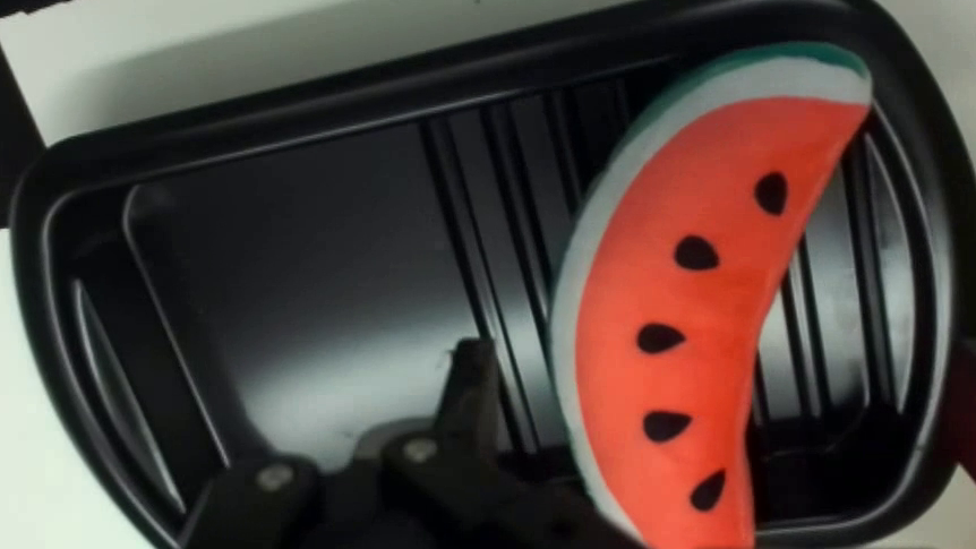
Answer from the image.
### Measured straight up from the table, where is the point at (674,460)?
5.4 cm

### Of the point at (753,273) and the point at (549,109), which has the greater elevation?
The point at (753,273)

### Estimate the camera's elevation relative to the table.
21.8 cm

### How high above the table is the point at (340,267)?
0.0 cm

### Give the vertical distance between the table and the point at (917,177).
2.9 cm

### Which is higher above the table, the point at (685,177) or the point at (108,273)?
The point at (685,177)

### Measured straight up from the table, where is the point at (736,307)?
4.9 cm

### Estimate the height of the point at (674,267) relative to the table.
5.4 cm

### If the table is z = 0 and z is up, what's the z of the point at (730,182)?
5.2 cm

